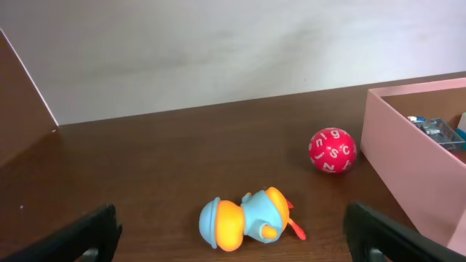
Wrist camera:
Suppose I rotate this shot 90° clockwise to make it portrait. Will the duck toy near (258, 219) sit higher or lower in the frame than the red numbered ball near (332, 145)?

higher

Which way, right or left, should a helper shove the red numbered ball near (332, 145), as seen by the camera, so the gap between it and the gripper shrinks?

left

